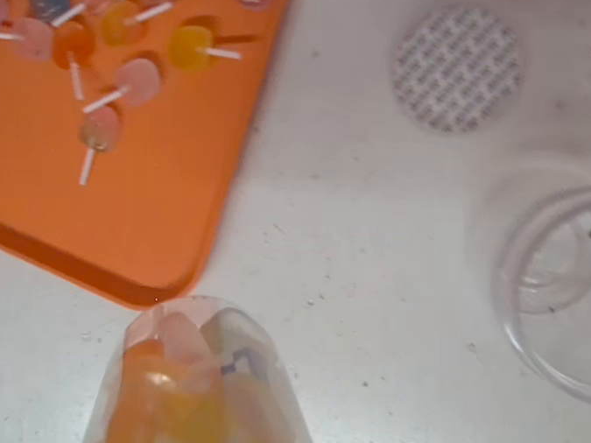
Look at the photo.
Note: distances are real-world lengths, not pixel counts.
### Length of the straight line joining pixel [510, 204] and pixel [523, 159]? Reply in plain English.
Approximately 1.9 cm.

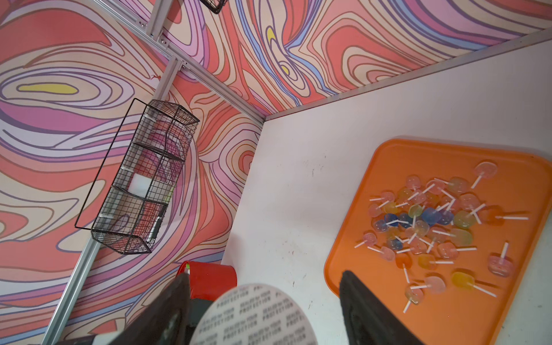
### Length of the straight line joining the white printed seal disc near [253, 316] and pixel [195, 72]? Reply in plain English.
Approximately 75.1 cm.

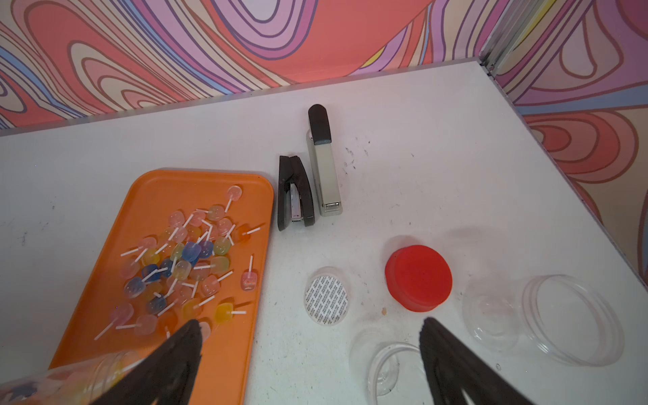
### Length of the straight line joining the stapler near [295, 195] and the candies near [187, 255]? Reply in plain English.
Approximately 15.9 cm.

